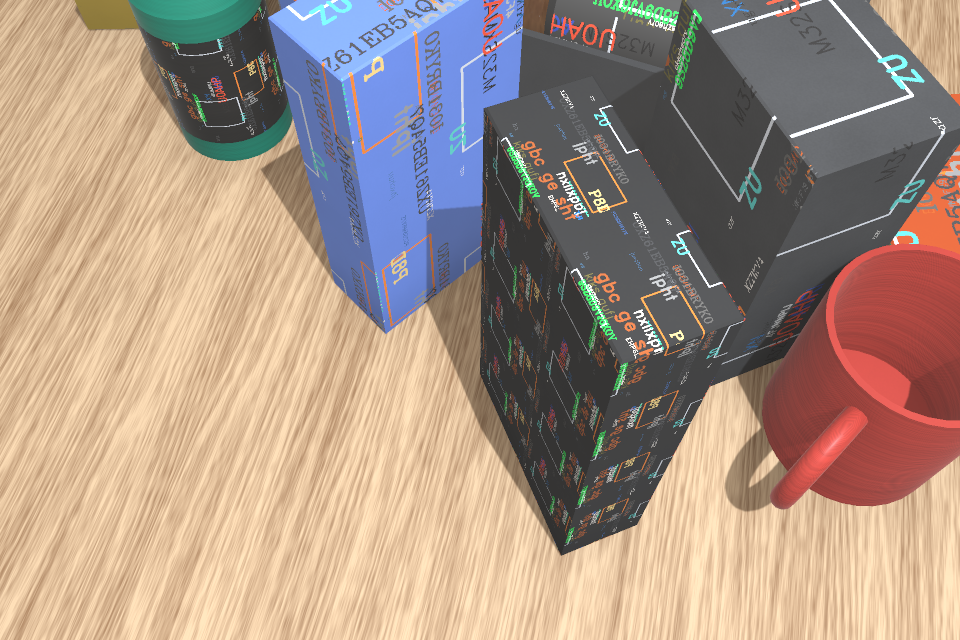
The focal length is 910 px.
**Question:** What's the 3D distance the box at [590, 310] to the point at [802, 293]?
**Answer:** 17.3 cm.

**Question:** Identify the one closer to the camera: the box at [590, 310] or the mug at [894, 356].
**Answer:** The box.

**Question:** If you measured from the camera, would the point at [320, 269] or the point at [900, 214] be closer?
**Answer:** The point at [900, 214].

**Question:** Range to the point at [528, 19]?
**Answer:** 50.0 cm.

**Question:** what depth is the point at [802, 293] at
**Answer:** 38.2 cm.

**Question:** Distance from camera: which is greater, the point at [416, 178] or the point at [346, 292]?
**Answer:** The point at [346, 292].

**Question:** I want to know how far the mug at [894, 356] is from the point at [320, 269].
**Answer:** 28.6 cm.

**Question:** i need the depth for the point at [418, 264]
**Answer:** 42.7 cm.

